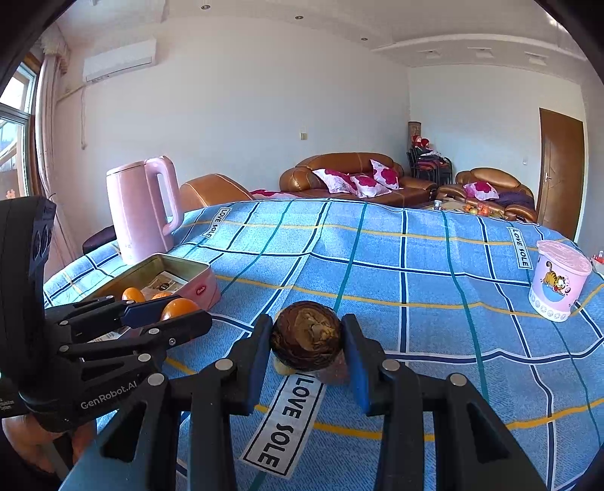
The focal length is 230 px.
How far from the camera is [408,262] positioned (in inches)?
12.77

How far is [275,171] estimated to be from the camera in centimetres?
254.5

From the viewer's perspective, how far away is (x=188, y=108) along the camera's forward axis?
1.745m

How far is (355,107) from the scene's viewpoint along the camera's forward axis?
9.296 ft

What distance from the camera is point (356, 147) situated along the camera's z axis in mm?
3073

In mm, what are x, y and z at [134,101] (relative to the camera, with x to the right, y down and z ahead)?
(-1648, -1537, 1384)

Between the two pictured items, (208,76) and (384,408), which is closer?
(384,408)

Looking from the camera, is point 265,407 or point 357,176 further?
point 357,176

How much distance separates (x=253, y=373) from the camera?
3.00 inches

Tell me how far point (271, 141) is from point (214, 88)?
930mm

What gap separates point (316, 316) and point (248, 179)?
8.338 ft

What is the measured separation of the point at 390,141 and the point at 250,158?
251.4 cm

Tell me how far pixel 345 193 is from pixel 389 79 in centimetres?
289.3

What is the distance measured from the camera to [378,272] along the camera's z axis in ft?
1.022

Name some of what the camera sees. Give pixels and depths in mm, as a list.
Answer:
- dark brown round fruit (306, 339): 105 mm

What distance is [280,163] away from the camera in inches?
100.09

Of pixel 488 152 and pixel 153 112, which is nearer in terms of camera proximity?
pixel 153 112

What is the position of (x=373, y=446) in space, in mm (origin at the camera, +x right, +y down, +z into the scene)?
(47, 127, 115)
